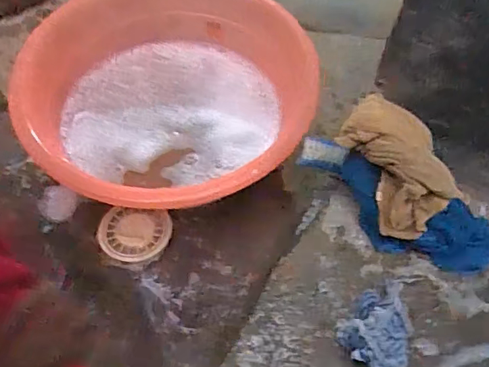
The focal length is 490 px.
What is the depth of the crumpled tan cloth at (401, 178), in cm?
54.8
